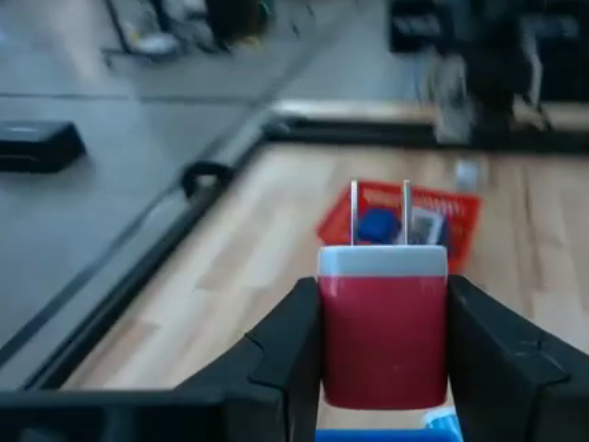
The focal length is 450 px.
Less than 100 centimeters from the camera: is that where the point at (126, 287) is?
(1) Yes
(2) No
(1) Yes
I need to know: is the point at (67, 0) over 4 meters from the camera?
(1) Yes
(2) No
(1) Yes
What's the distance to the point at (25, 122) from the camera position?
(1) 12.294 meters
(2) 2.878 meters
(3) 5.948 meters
(2) 2.878 meters
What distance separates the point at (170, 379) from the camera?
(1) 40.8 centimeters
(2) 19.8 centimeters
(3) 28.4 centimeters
(1) 40.8 centimeters
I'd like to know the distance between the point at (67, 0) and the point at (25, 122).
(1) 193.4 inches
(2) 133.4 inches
(2) 133.4 inches
